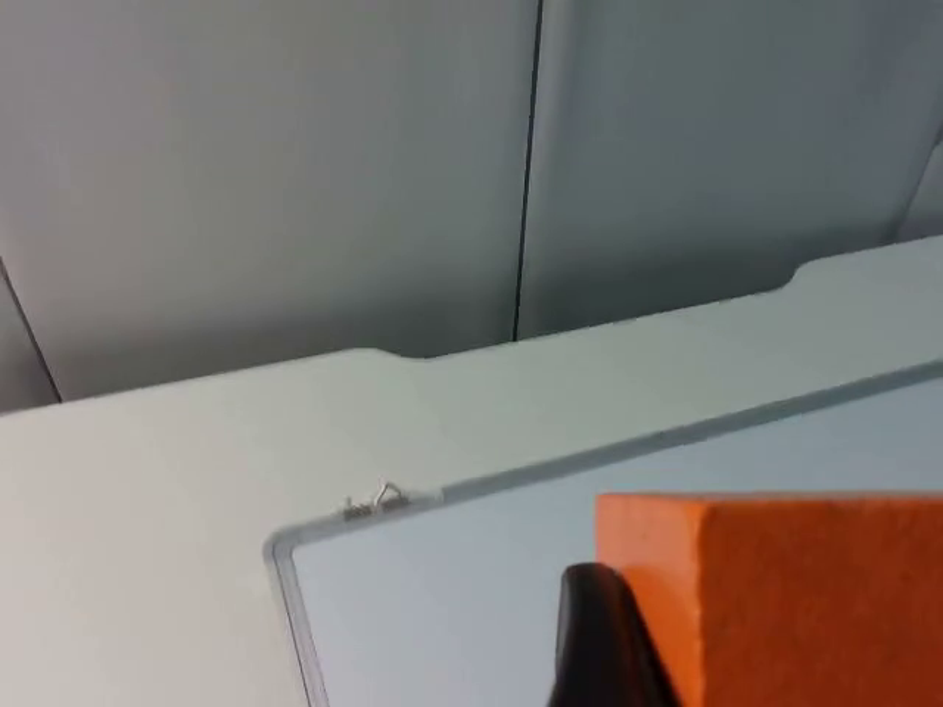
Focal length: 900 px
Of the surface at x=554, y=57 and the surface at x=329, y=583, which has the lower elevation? The surface at x=329, y=583.
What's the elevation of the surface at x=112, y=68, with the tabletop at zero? ~0.240 metres.
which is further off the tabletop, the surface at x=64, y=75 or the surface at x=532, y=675 The surface at x=64, y=75.
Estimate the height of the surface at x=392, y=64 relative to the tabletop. ~0.225 metres.
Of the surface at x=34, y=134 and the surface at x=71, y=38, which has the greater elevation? The surface at x=71, y=38.
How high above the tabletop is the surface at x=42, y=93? ~0.227 metres.
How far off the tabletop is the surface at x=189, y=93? ~0.217 metres.
